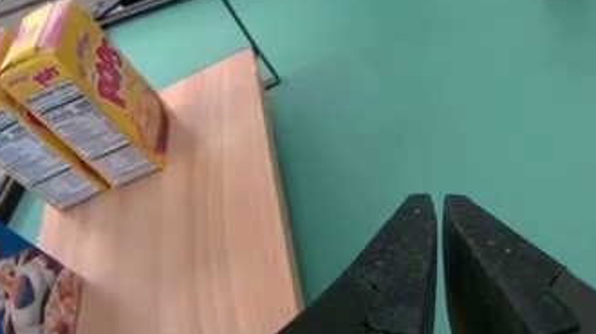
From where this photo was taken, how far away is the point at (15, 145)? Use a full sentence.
The distance between the lens and the point at (15, 145) is 43.3 centimetres.

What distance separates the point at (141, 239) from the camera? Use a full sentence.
Along the camera's viewing axis, the point at (141, 239) is 42.4 centimetres out.

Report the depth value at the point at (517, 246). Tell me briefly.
The point at (517, 246) sits 8.0 centimetres from the camera.

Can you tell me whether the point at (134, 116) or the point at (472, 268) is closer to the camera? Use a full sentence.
Between the point at (134, 116) and the point at (472, 268), the one that comes first in depth is the point at (472, 268).

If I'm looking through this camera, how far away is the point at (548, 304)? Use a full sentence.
The range from the camera to the point at (548, 304) is 6.4 centimetres.

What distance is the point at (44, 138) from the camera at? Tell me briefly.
The scene depth at the point at (44, 138) is 43.3 centimetres.

